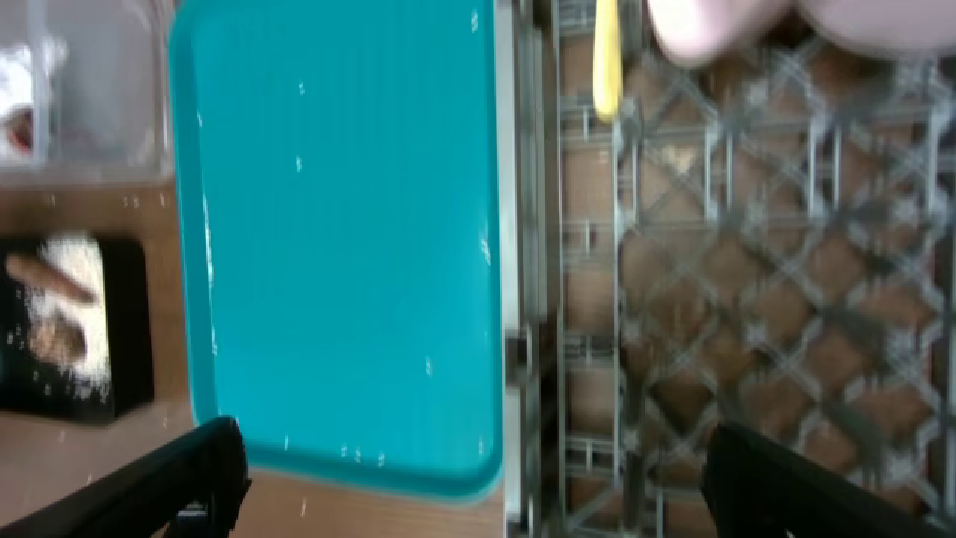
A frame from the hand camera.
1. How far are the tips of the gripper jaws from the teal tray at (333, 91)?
34.9 centimetres
